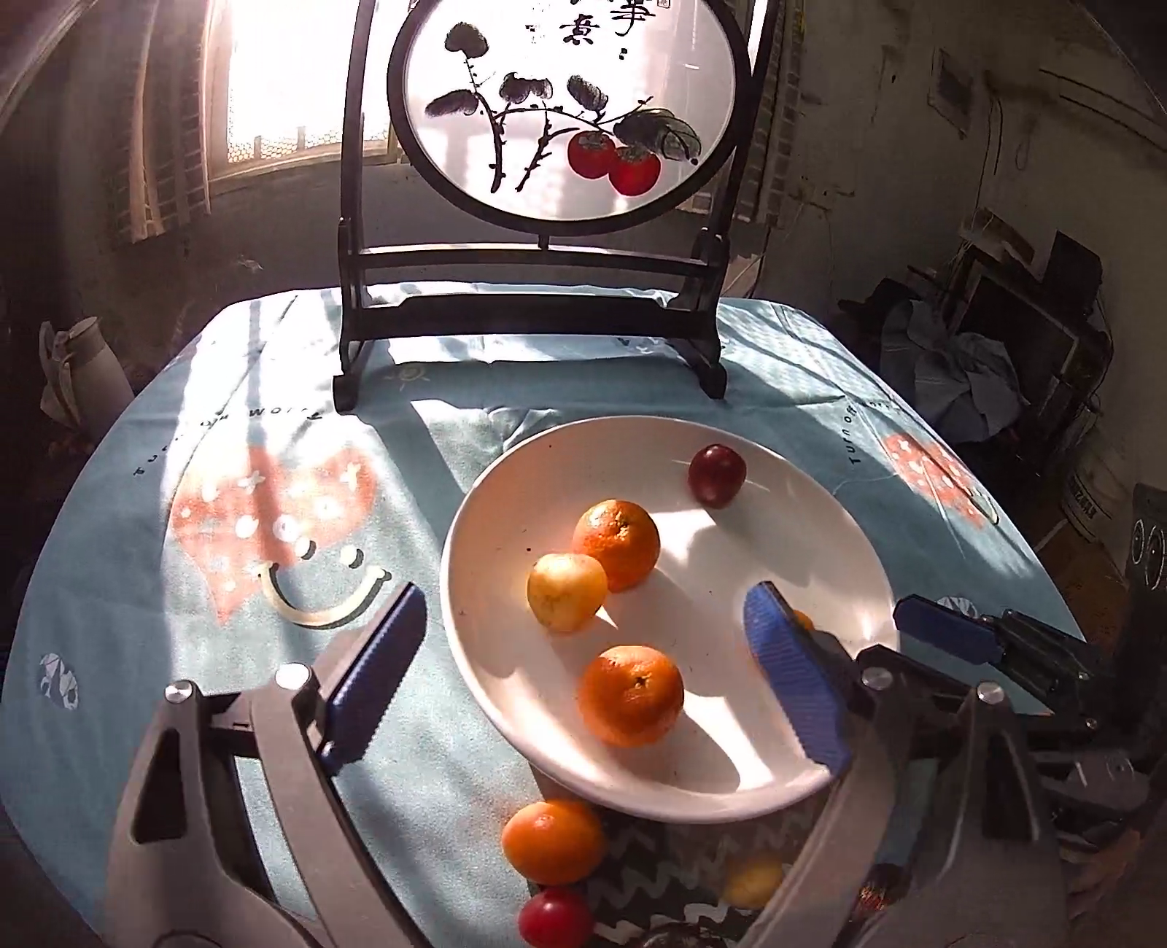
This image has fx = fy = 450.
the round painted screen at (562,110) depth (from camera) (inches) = 11
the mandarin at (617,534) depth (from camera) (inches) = 9
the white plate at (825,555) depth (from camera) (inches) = 10
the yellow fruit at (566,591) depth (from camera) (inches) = 8
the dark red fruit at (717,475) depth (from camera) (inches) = 11
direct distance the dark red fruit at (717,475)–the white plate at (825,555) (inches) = 4
